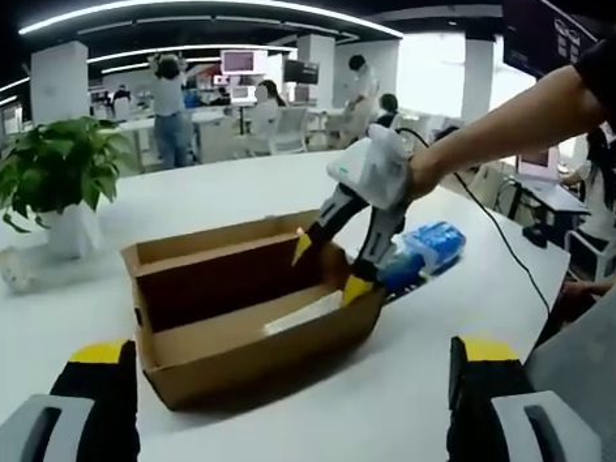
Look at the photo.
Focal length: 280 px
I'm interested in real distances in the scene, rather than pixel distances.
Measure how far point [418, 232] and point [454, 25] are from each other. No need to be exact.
It comes to 571 centimetres.
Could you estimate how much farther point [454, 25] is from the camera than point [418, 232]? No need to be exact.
Around 314 centimetres, I think.
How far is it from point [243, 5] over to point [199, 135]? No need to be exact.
Roughly 315 centimetres.
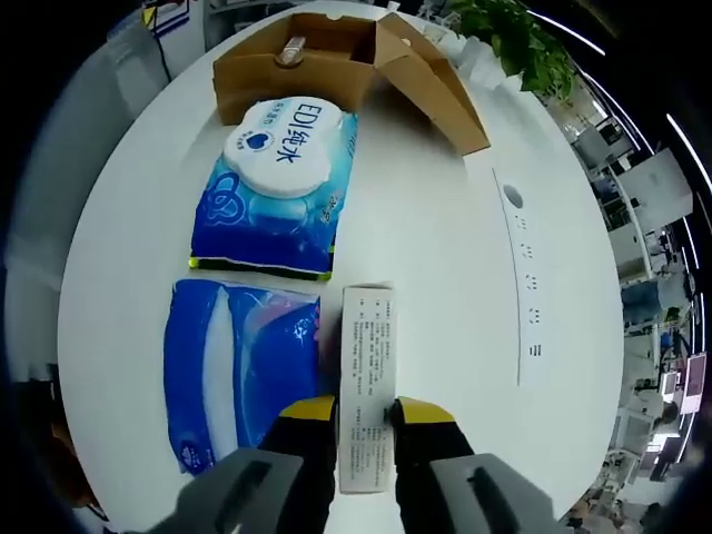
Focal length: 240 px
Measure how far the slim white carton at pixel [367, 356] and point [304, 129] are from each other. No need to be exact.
It comes to 15 centimetres.
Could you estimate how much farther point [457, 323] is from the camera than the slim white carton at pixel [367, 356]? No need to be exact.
Around 9 centimetres, I think.
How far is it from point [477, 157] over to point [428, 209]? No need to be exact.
Roughly 15 centimetres.
